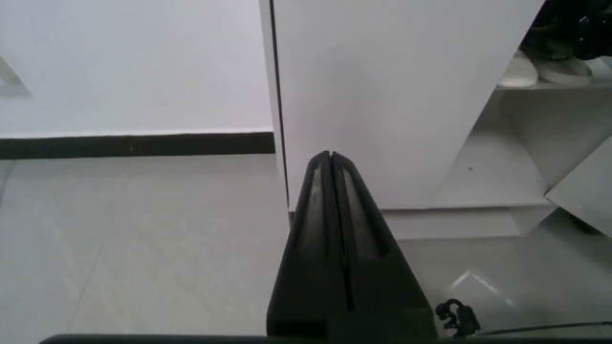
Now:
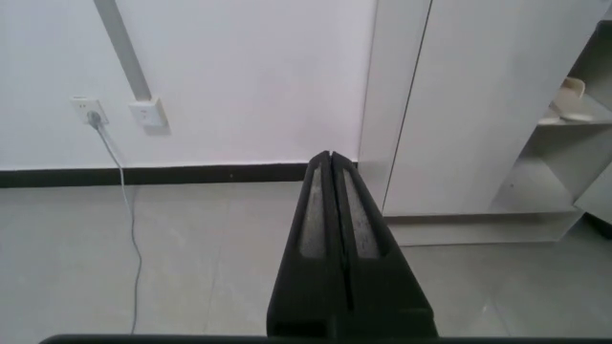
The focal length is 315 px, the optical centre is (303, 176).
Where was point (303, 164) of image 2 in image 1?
[215, 136]
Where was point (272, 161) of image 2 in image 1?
[174, 132]
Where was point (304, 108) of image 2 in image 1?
[197, 62]
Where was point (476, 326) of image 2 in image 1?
out of view
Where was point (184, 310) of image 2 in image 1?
[34, 325]
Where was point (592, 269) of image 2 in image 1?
[563, 276]
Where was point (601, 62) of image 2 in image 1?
out of view
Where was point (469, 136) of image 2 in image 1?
[383, 106]
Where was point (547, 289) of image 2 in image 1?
[502, 302]
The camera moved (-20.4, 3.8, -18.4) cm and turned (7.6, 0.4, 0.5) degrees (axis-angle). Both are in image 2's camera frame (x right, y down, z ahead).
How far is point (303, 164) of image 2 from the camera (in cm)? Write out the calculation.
In image 1: (215, 136)
Lens distortion: small
With the camera's turn undone = (215, 136) rotated by (-7.6, -0.4, -0.5) degrees = (213, 179)
Shift in x = 213 - 303 = -90 px
Pixels from centre = 213 - 303 = -90 px
Depth = (focal length × move right - pixels from centre × move ahead) / shift = (315 × (-20.4) - (-90) × (-18.4)) / (-90) = (-6426 - 1656) / (-90) = -8082 / (-90) = 89.8 cm
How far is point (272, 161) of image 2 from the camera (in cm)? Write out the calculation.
In image 1: (174, 132)
Lens distortion: small
With the camera's turn undone = (174, 132) rotated by (-7.6, -0.4, -0.5) degrees = (172, 175)
Shift in x = 172 - 272 = -100 px
Pixels from centre = 172 - 303 = -131 px
Depth = (focal length × move right - pixels from centre × move ahead) / shift = (315 × (-20.4) - (-131) × (-18.4)) / (-100) = (-6426 - 2410.4) / (-100) = -8836.4 / (-100) = 88.4 cm
